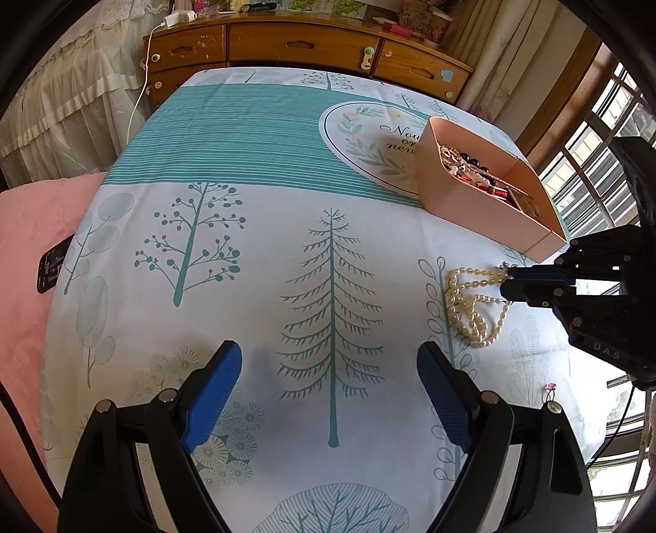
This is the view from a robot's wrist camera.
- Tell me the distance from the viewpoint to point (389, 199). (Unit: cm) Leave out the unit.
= 20.7
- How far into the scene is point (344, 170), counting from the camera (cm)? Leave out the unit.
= 21.4
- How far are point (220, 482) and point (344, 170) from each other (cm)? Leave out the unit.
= 25.4
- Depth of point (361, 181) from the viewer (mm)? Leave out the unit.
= 211
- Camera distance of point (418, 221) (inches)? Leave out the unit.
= 8.0
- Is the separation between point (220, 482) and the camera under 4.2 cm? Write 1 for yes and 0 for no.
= 0
